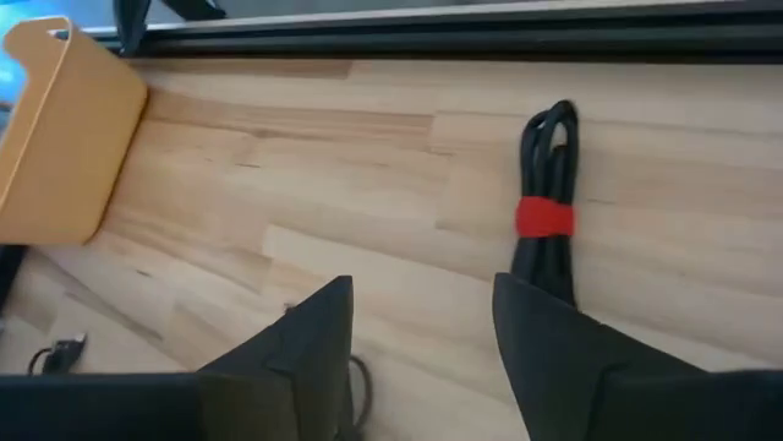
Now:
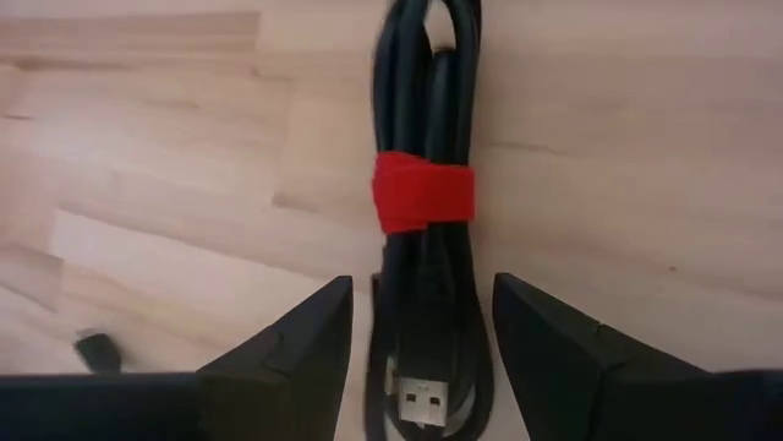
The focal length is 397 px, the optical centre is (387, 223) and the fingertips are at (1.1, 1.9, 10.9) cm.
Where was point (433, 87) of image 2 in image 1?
[556, 164]
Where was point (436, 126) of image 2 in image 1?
[555, 185]
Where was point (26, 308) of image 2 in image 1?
[238, 290]
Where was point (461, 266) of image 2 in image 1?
[565, 261]
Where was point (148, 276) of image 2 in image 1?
[337, 270]
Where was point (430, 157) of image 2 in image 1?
[553, 200]
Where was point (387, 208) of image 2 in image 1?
[527, 225]
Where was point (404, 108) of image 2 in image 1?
[538, 174]
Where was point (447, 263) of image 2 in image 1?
[559, 257]
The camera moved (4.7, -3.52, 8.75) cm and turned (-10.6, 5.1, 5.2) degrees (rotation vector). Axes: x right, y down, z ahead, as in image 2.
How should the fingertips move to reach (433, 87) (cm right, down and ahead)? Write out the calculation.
Same point in image 1: (556, 164)
Lens distortion: small
Without the rotation = (556, 164) rotated by (10.6, -5.1, -5.2) degrees = (513, 75)
Disparity in x = 513 − 433 = 80 px
Pixels from centre = 513 − 387 = 126 px
Depth = (focal length × move right − pixels from centre × move ahead) / disparity = (397 × 4.7 − 126 × 8.75) / 80 = (1865.9 − 1102.5) / 80 = 763.4 / 80 = 9.5 cm
Right of the camera = (x − centre x) × depth / focal length = (433 − 387) × 9.5 / 397 = 1.1 cm
Down from the camera = (y − centre y) × depth / focal length = (87 − 223) × 9.5 / 397 = -3.3 cm
Offset = (right, down, depth) − fingertips = (1.1, -3.3, 9.5) − (1.1, 1.9, 10.9) = (0.0, -5.2, -1.4) cm
Would closing now pinch that exact spot? no
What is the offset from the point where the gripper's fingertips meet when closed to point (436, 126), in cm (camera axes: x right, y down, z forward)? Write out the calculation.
Same point in image 1: (555, 185)
Lens distortion: small
Without the rotation = (555, 185) rotated by (10.6, -5.1, -5.2) degrees = (513, 97)
Disparity in x = 513 − 436 = 77 px
Pixels from centre = 513 − 387 = 126 px
Depth = (focal length × move right − pixels from centre × move ahead) / disparity = (397 × 4.7 − 126 × 8.75) / 77 = (1865.9 − 1102.5) / 77 = 763.4 / 77 = 9.9 cm
Right of the camera = (x − centre x) × depth / focal length = (436 − 387) × 9.9 / 397 = 1.2 cm
Down from the camera = (y − centre y) × depth / focal length = (126 − 223) × 9.9 / 397 = -2.4 cm
Offset = (right, down, depth) − fingertips = (1.2, -2.4, 9.9) − (1.1, 1.9, 10.9) = (0.1, -4.3, -1.0) cm
Would closing now pinch that exact spot? no
